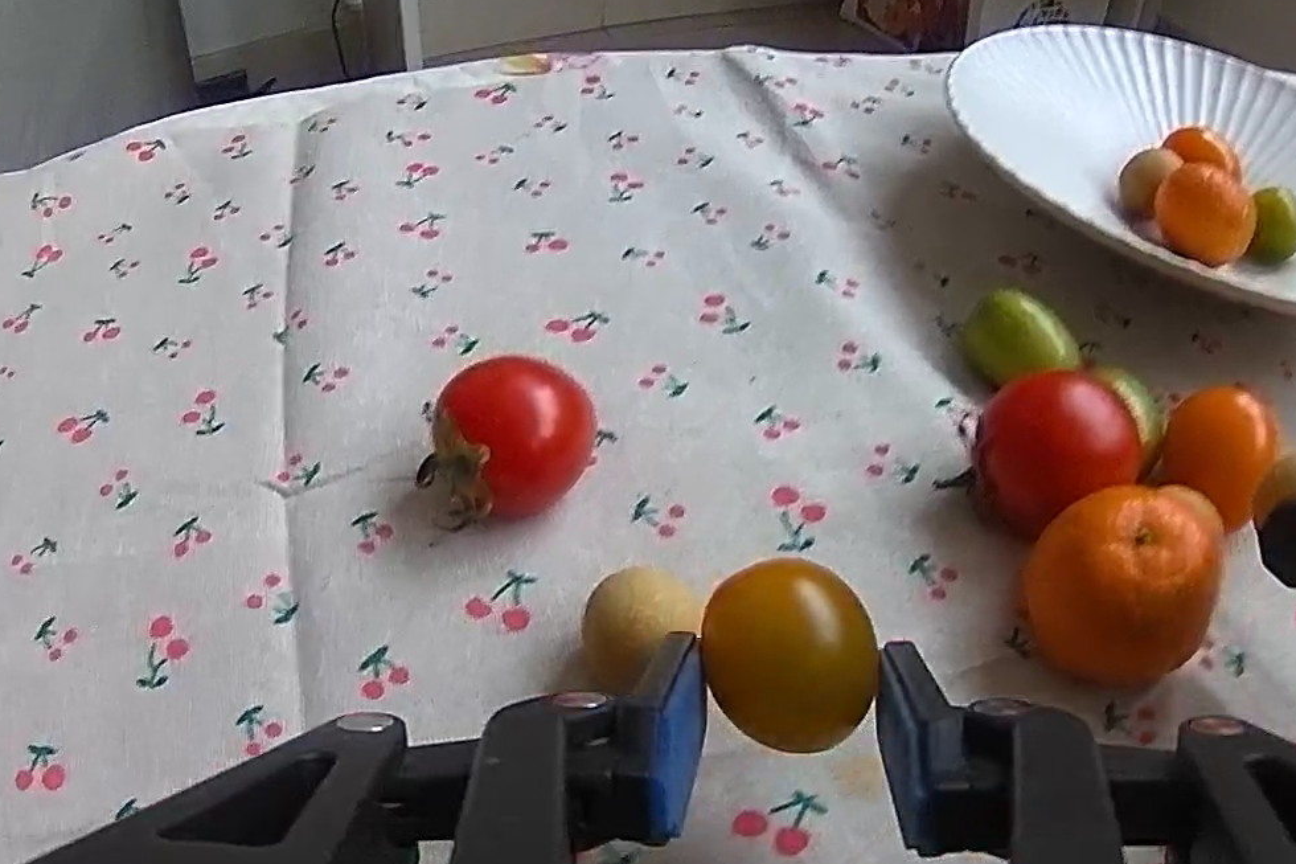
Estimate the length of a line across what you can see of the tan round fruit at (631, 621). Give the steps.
Real size ≈ 2.4 cm
Endpoints: (586, 658), (680, 581)
Size in pixels = sqrt((680 - 586)^2 + (658 - 581)^2) = 122 px
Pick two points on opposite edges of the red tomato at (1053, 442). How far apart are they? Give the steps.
Real size ≈ 4.1 cm
Endpoints: (974, 486), (1125, 403)
Size in pixels = sqrt((1125 - 974)^2 + (486 - 403)^2) = 172 px
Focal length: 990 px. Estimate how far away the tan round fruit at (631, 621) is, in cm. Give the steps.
Depth = focal length * real size / size in pixels = 990 * 2.4 / 122 = 19.5 cm
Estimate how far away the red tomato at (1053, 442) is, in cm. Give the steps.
Depth = focal length * real size / size in pixels = 990 * 4.1 / 172 = 23.6 cm
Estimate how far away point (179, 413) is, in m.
0.237
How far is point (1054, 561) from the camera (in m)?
0.194
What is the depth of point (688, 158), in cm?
34.6
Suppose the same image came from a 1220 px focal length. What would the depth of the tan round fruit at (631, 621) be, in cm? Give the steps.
Depth = focal length * real size / size in pixels = 1220 * 2.4 / 122 = 24.0 cm
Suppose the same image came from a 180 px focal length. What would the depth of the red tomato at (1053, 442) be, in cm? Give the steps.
Depth = focal length * real size / size in pixels = 180 * 4.1 / 172 = 4.3 cm
